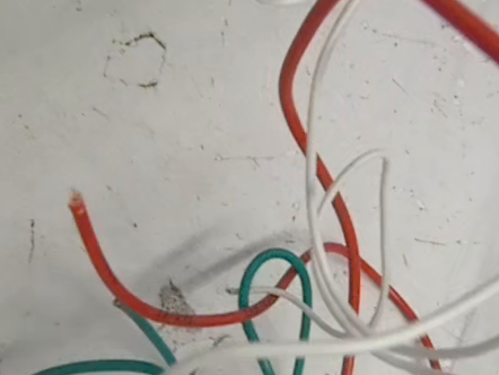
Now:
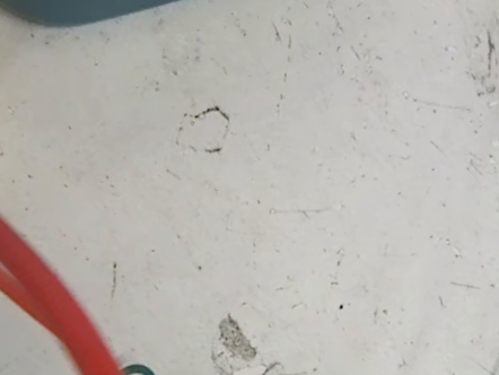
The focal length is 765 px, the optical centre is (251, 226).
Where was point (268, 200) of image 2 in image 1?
[212, 145]
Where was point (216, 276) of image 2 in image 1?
[154, 235]
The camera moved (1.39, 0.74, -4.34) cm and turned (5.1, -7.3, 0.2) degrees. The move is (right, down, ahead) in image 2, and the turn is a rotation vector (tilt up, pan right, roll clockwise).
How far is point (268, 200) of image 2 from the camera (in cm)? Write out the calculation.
In image 1: (212, 145)
Lens distortion: small, but non-square pixels can throw off triangulation
Depth ≈ 31.4 cm
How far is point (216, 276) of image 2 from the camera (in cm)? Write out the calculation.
In image 1: (154, 235)
Lens distortion: small
Corrected for the turn = (154, 235) rotated by (-5.1, 7.3, -0.2) degrees = (252, 303)
Disparity in x = 252 − 216 = 36 px
Pixels from centre = 252 − 251 = 1 px
Depth = (focal length × move right − pixels from centre × move ahead) ÷ disparity = (765 × 1.39 − 1 × (-4.34)) ÷ 36 = (1063.35 − (-4.34)) ÷ 36 = 1067.69 ÷ 36 = 29.7 cm
